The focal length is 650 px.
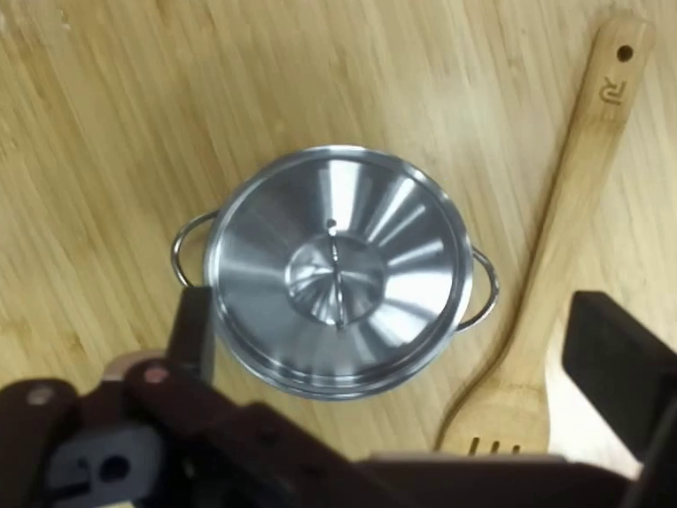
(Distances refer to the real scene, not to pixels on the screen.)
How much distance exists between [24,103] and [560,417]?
345 millimetres

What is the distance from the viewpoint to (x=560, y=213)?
347 millimetres

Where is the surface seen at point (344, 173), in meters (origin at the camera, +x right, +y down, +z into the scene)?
(0.002, -0.036, 0.291)

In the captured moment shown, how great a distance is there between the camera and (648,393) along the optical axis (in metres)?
0.135

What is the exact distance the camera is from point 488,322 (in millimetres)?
373

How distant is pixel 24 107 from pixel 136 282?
0.111 m

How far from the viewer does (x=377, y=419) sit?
390mm

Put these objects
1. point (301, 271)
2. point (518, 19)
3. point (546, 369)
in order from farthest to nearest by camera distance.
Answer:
point (546, 369)
point (518, 19)
point (301, 271)

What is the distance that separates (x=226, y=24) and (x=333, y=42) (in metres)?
0.055

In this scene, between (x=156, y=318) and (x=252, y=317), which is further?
(x=156, y=318)

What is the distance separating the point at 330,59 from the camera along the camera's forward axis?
0.328 metres

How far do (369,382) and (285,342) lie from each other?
0.142 ft

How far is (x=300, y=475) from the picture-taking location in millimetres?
84

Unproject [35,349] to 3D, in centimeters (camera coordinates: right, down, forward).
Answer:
(-17.8, 5.7, 36.9)

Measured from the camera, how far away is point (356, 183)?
293 millimetres

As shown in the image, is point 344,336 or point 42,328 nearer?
point 344,336

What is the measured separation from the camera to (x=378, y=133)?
1.116ft

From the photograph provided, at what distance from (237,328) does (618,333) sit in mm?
192

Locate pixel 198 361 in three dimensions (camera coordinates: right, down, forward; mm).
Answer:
(-27, 21, 124)

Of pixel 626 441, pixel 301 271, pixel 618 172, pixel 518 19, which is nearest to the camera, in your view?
pixel 626 441

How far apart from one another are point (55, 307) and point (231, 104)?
15.6cm

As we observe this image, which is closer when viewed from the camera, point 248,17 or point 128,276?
point 248,17

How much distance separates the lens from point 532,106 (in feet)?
1.116
